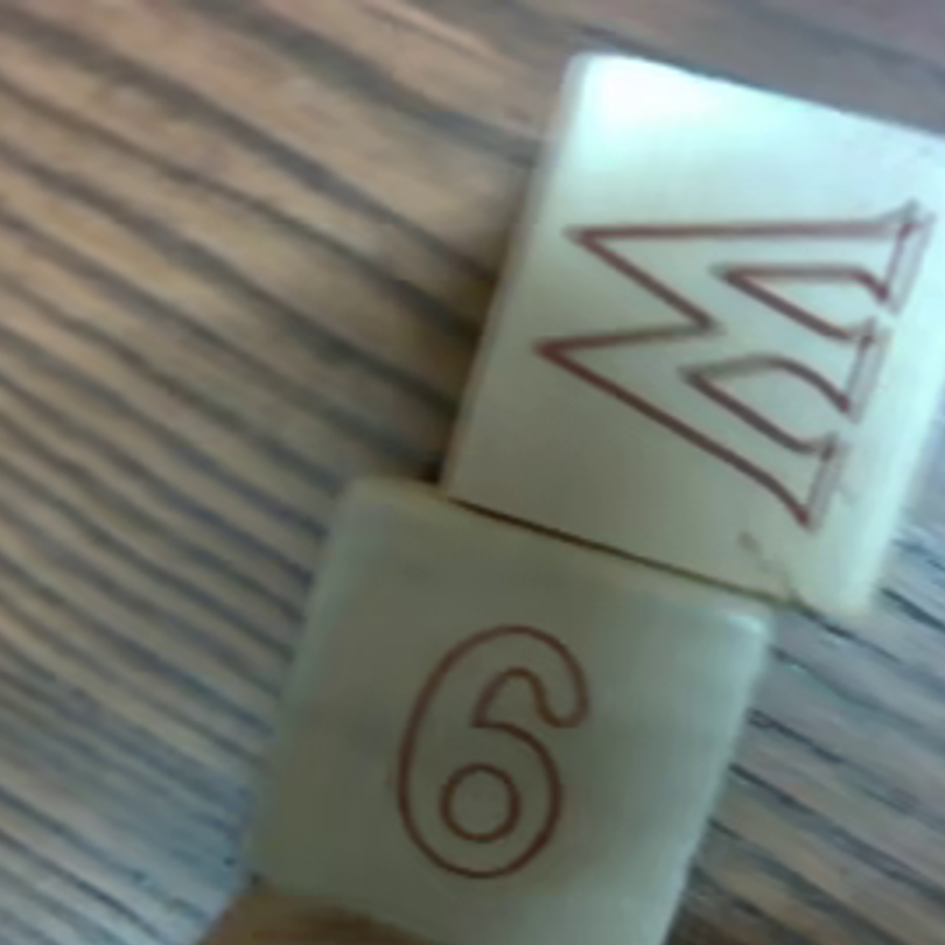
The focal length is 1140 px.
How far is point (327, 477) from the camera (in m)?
0.108
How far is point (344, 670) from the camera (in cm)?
7.8
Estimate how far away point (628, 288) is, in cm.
7.3
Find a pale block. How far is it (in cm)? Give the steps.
Position in the image: (761, 239)
Endpoints: (662, 561), (807, 104)
Apparent size = √((807 − 662)² + (561 − 104)²) = 479 px
True size ≈ 3.0 cm
Distance from the camera = focal length × true size / apparent size = 1140 × 3.0 / 479 = 7.1 cm
